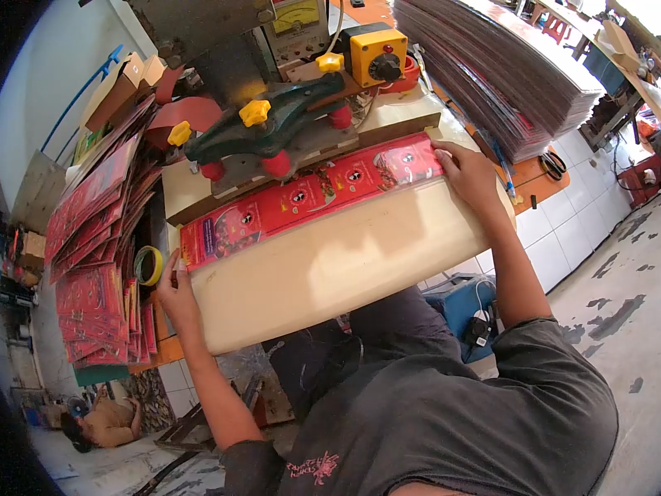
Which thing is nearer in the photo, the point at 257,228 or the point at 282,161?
the point at 282,161

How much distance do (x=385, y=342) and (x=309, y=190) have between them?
1.093 feet

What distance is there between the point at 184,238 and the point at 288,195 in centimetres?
24.1

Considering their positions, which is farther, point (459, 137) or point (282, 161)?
point (459, 137)

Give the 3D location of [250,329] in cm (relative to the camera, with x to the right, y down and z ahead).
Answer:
(-14.2, 14.3, 41.5)

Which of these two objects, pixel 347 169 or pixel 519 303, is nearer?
pixel 519 303

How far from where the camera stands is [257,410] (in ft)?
3.765

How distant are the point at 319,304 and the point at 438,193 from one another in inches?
11.03

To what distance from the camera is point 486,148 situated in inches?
16.61

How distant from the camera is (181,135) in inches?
10.51

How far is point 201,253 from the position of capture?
453 mm

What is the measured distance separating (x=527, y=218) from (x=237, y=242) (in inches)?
59.87

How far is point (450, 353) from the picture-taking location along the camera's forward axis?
48.4cm

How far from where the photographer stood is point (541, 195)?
38.8 centimetres

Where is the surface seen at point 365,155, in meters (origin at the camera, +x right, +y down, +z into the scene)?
(0.063, -0.173, 0.452)

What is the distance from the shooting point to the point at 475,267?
43.57 inches

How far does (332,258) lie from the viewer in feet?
1.363

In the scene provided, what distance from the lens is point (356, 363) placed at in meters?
0.487

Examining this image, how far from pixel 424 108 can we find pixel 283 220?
1.240 feet

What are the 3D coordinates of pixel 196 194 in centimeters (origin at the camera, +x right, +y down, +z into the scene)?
(-29.8, -11.3, 49.7)

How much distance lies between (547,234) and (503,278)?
1286mm
